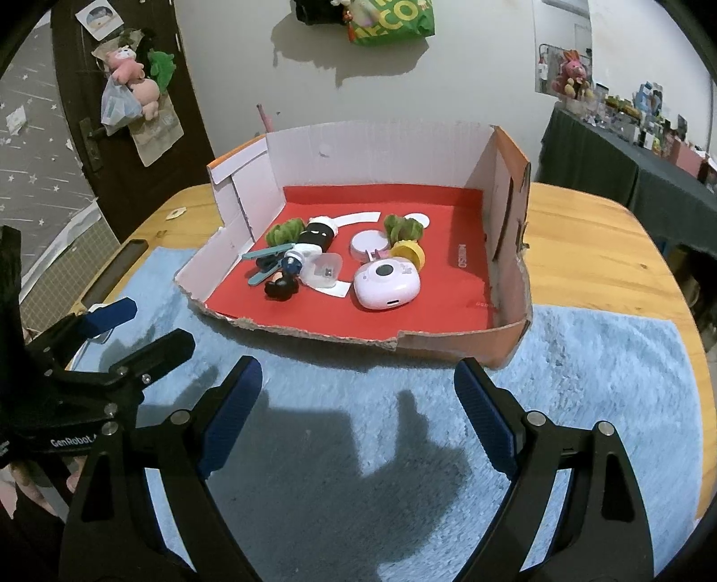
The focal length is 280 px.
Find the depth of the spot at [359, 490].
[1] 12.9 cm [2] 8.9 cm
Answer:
1
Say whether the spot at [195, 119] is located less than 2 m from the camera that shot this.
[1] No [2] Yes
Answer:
2
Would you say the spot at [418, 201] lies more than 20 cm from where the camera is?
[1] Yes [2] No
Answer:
1
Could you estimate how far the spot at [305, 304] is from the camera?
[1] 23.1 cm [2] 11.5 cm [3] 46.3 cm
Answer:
1
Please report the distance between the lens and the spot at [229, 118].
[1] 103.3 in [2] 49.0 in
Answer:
2
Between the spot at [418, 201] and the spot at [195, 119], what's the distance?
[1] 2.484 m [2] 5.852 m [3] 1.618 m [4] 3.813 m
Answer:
3
